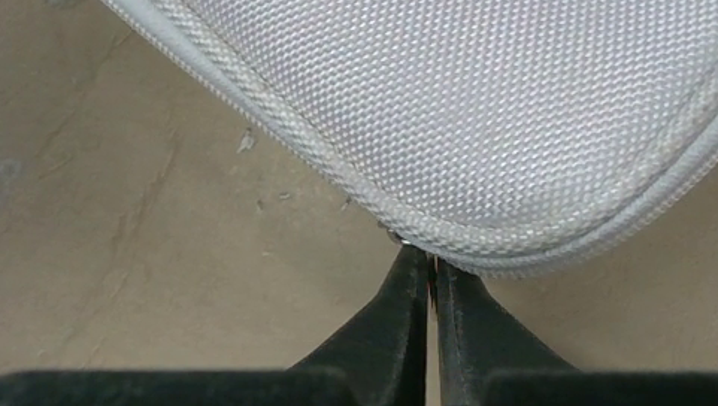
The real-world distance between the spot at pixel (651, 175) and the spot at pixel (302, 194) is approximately 133 mm.
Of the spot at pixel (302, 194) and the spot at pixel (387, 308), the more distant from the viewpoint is the spot at pixel (302, 194).
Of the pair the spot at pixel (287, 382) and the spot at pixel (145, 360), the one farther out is the spot at pixel (145, 360).
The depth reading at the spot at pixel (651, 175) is 104 mm.
